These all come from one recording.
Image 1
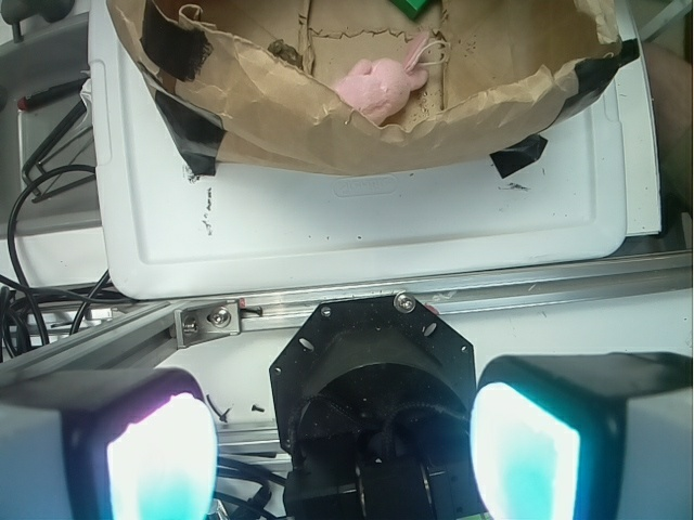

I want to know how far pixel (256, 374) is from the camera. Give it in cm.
approximately 27.9 cm
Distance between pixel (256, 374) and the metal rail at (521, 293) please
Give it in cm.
approximately 21.7 cm
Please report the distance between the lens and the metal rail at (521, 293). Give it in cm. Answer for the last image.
approximately 27.6 cm
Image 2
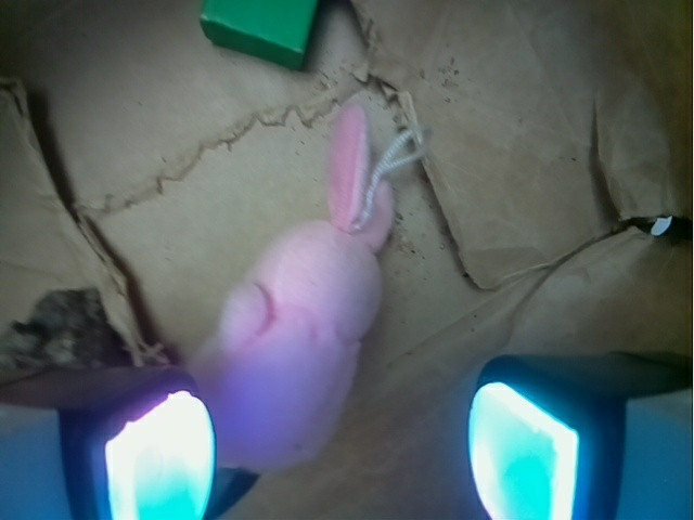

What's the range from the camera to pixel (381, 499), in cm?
approximately 12.5 cm
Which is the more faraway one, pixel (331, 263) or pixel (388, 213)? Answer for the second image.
pixel (388, 213)
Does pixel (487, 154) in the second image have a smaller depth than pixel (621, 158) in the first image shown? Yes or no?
yes
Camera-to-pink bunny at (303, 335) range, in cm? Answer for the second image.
approximately 8.6 cm
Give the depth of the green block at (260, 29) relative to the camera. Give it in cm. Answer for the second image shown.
approximately 9.9 cm
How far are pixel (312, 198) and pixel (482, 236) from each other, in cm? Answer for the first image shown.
approximately 13.7 cm
